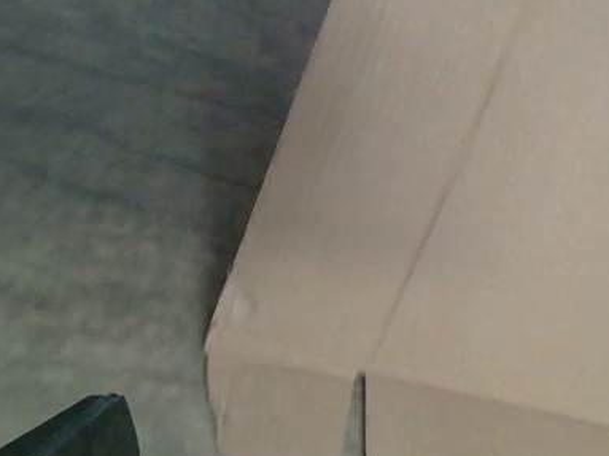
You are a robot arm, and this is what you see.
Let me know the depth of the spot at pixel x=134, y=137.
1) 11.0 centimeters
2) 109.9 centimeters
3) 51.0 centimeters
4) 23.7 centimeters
4) 23.7 centimeters
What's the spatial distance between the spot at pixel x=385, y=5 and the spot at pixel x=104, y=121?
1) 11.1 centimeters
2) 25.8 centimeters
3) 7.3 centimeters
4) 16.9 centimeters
1) 11.1 centimeters
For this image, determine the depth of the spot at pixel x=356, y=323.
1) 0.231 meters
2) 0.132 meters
1) 0.231 meters
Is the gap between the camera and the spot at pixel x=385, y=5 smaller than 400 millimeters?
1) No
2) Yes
2) Yes
